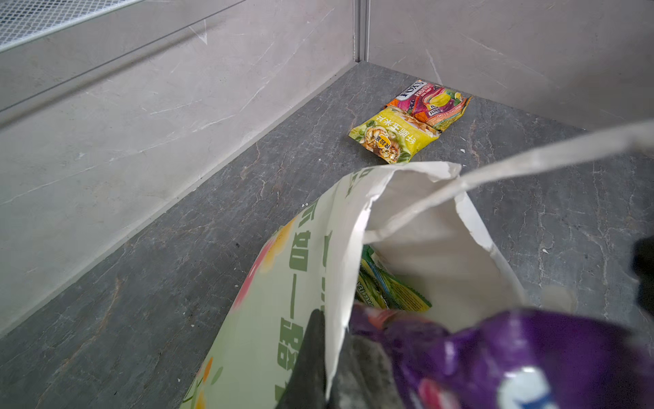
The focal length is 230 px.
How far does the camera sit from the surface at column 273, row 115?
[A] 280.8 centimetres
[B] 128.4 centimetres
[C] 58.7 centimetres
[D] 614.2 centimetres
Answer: C
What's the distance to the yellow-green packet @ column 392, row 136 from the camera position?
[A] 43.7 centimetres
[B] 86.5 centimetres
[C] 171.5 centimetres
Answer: A
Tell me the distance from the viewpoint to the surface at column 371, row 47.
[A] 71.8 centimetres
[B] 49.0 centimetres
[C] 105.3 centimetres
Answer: A
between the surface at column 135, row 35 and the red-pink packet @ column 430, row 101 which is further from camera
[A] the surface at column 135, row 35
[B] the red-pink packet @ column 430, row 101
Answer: B
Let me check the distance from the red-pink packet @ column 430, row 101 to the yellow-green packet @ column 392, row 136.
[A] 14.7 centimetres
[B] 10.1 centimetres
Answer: A
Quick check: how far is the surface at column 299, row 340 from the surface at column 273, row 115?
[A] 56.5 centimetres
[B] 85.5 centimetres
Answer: A
